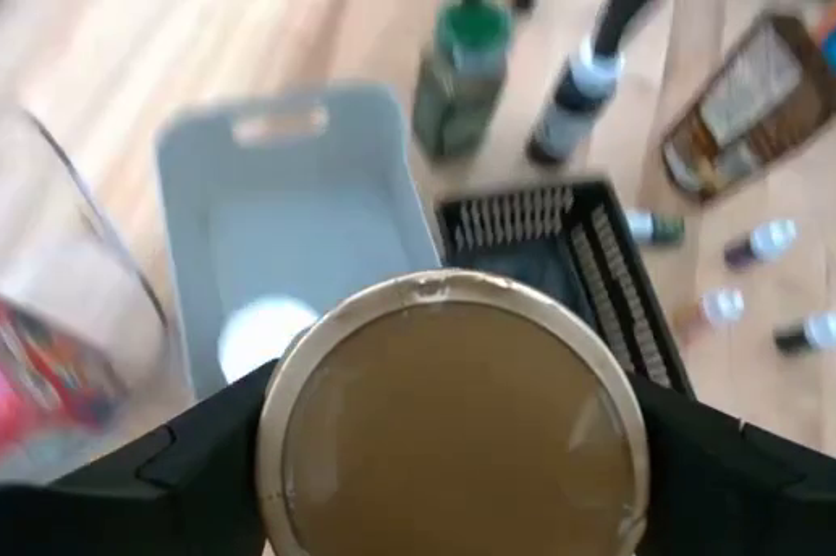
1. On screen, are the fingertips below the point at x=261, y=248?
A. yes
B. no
A. yes
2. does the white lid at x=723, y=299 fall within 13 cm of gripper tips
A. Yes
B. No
B. No
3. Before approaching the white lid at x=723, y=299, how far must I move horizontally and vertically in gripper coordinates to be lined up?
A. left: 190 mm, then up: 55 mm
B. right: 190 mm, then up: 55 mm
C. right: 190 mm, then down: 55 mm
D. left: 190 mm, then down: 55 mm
C. right: 190 mm, then down: 55 mm
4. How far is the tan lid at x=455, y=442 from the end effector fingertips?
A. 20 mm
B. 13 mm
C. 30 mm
C. 30 mm
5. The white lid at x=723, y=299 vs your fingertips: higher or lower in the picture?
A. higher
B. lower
A. higher
